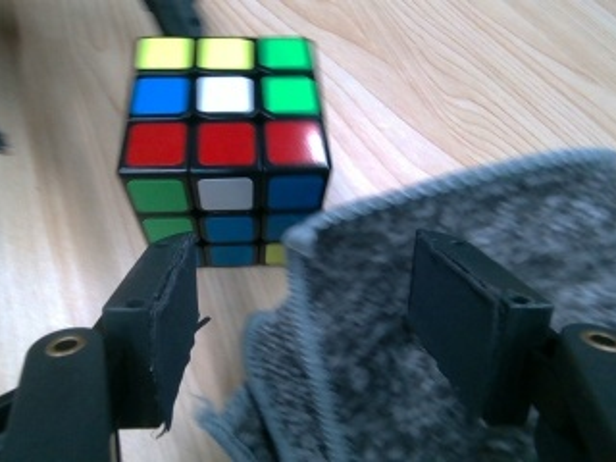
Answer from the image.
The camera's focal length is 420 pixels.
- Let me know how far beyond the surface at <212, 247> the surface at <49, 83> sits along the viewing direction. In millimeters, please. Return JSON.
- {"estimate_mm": 51}
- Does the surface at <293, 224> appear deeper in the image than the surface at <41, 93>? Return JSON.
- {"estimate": false}
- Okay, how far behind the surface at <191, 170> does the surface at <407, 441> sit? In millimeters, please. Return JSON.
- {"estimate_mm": 29}
